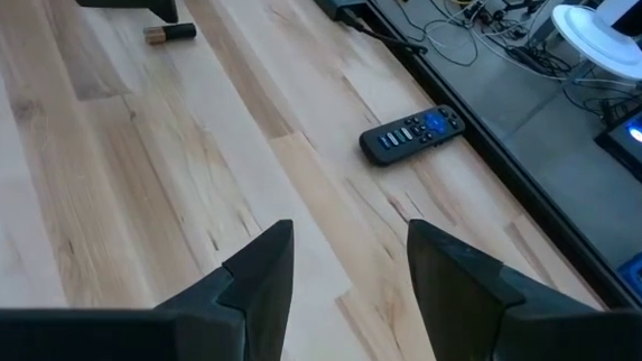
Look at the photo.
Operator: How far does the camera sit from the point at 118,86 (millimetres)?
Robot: 310 mm
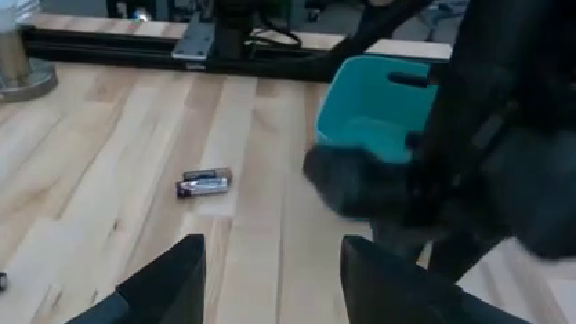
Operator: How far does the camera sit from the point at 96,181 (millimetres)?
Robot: 441 mm
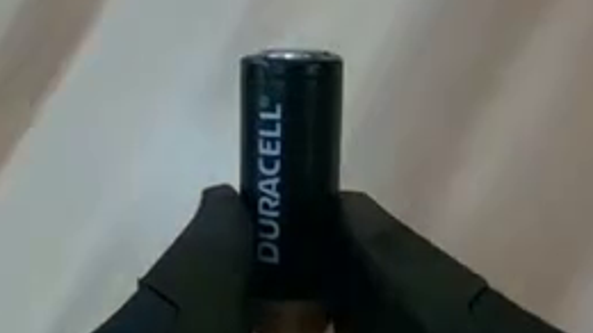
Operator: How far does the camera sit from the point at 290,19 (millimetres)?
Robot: 245 mm
